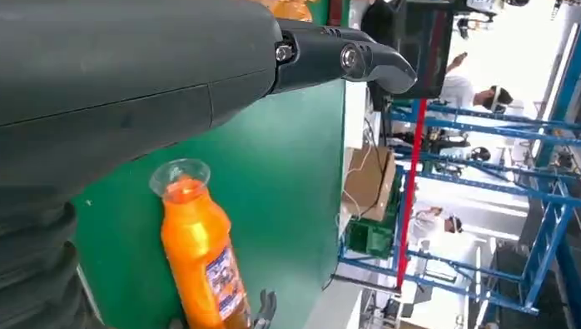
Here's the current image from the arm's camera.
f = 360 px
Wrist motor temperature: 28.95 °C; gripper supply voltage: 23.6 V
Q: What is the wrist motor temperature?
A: The wrist motor temperature is 28.95 °C.
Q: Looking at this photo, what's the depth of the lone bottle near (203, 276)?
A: 42.0 cm
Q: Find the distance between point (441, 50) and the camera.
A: 170.8 cm
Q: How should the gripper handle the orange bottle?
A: Grip it gently around the middle so it doesn't get crushed or slip.
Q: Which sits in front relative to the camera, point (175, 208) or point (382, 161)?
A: point (175, 208)
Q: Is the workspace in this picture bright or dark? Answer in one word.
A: Bright
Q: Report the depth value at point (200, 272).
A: 41.6 cm
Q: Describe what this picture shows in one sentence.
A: A dark robot arm reaches over a green work surface with an orange bottle on it, while people and blue metal frames can be seen in a bright room behind.
